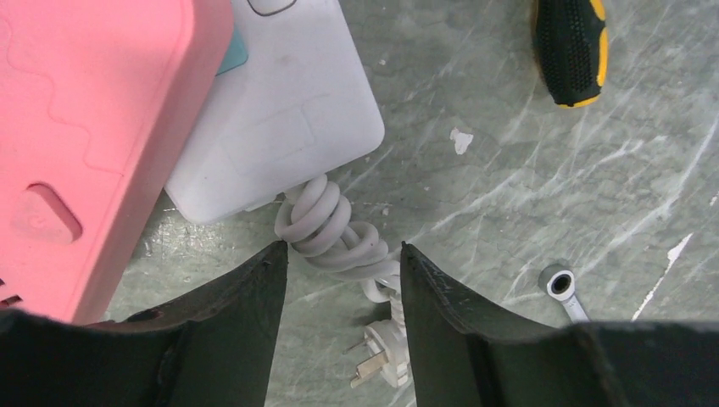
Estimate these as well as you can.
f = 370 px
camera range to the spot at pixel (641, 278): 23.4 centimetres
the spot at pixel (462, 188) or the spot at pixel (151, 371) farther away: The spot at pixel (462, 188)
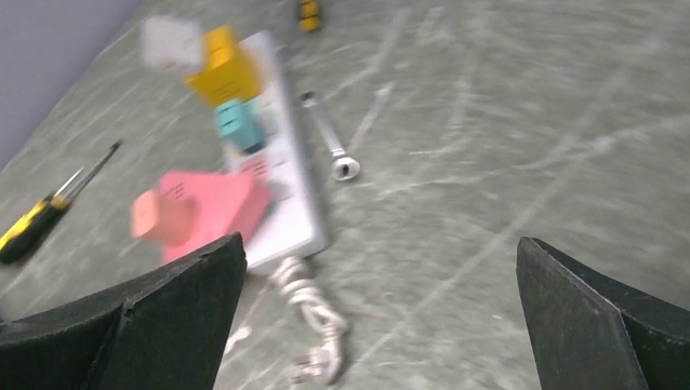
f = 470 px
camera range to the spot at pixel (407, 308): 40.6 centimetres
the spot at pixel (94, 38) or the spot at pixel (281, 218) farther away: The spot at pixel (94, 38)
